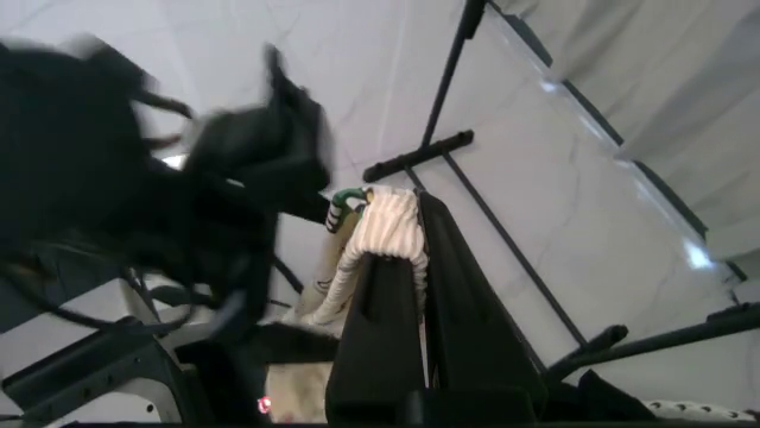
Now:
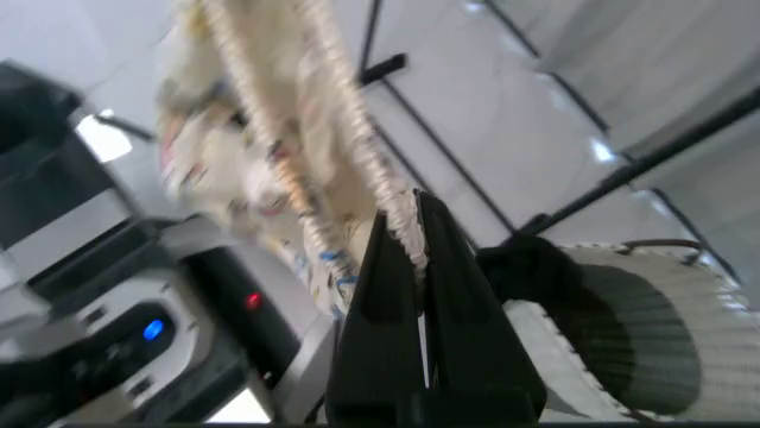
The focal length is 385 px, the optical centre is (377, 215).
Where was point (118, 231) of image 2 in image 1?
[115, 329]
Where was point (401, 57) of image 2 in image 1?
[468, 134]
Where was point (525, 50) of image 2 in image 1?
[604, 135]
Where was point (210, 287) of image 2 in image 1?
[224, 379]
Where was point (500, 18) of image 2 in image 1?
[577, 100]
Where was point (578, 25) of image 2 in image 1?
[671, 114]
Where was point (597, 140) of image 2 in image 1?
[692, 242]
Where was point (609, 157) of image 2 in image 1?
[708, 264]
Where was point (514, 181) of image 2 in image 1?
[587, 281]
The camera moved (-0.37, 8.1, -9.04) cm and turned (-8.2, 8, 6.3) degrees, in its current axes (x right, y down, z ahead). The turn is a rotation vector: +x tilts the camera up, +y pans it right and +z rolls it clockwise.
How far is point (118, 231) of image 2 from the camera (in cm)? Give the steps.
Same point in image 1: (115, 329)
Lens distortion: small
Without the rotation = (115, 329) rotated by (8.2, -8, -6.3) degrees = (53, 313)
Shift in y = 313 - 231 = 82 px
Pixels from centre = 313 - 215 = 98 px
Depth = (focal length · move down - pixels from centre · move ahead) / shift = (385 · 8.1 - 98 · (-9.04)) / 82 = (3118.5 - (-885.92)) / 82 = 4004.42 / 82 = 48.8 cm
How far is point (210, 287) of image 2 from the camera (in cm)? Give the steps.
Same point in image 1: (224, 379)
Lens distortion: small
Without the rotation = (224, 379) rotated by (8.2, -8, -6.3) degrees = (185, 344)
Shift in y = 344 - 287 = 57 px
Pixels from centre = 344 - 215 = 129 px
Depth = (focal length · move down - pixels from centre · move ahead) / shift = (385 · 8.1 - 129 · (-9.04)) / 57 = (3118.5 - (-1166.16)) / 57 = 4284.66 / 57 = 75.2 cm
